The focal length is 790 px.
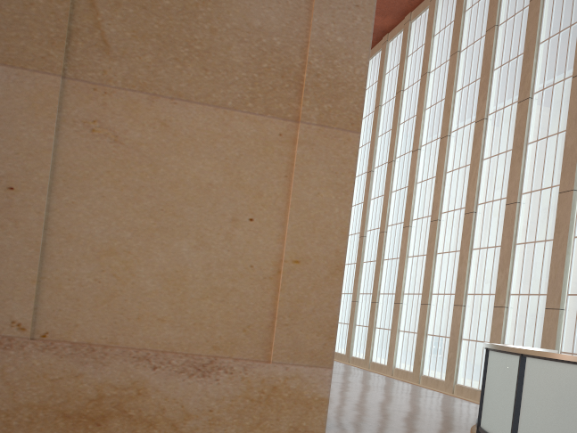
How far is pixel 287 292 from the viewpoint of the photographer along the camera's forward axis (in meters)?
6.72

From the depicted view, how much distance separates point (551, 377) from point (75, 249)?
7.62 meters

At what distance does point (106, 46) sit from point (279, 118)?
1.48 metres

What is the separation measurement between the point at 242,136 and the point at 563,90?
20081 mm

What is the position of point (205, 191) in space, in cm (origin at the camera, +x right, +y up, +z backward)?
(-68, 20, -668)

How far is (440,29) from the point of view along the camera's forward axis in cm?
3592

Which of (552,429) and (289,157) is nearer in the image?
(289,157)

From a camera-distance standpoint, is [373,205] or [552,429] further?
[373,205]

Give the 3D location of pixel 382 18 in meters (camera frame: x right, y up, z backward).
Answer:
(4.80, 9.98, -41.35)

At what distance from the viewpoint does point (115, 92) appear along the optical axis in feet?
21.7

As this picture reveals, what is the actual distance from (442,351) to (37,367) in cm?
2544

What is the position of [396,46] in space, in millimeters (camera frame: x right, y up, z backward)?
(5614, 8704, -41863)

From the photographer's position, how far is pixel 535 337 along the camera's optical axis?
23568mm

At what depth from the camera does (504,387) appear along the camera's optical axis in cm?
1283

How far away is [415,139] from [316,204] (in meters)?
30.4

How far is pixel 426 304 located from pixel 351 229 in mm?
13277

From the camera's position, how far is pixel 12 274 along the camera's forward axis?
6.27 metres

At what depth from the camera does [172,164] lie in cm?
664

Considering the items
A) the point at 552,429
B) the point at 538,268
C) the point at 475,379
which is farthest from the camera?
the point at 475,379

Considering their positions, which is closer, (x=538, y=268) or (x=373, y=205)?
(x=538, y=268)

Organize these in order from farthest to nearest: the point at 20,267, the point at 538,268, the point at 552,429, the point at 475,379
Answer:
the point at 475,379, the point at 538,268, the point at 552,429, the point at 20,267

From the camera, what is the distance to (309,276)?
6.78 metres

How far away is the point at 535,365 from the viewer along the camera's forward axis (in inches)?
462
